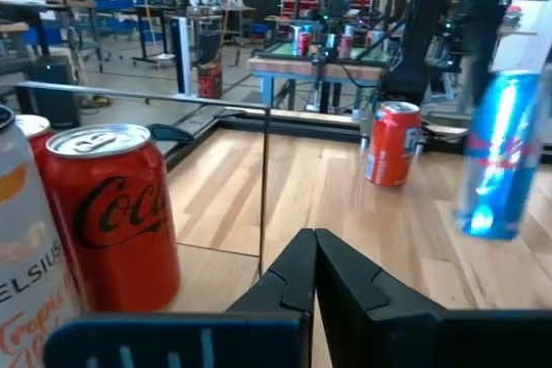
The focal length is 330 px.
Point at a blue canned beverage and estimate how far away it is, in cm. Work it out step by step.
Location: (511, 116)
Endpoints: (481, 236), (523, 72)
Apparent span = √((523 − 481)² + (236 − 72)²) = 169 px
Physical span ≈ 13.2 cm
Depth = focal length × physical span ÷ apparent span = 330 × 13.2 ÷ 169 = 25.8 cm
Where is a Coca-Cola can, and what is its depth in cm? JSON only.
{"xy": [104, 168], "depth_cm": 17.3}
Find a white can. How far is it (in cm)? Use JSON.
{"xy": [15, 290], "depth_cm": 12.4}
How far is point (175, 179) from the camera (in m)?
0.510
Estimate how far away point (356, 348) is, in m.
0.065
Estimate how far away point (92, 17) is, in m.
4.604
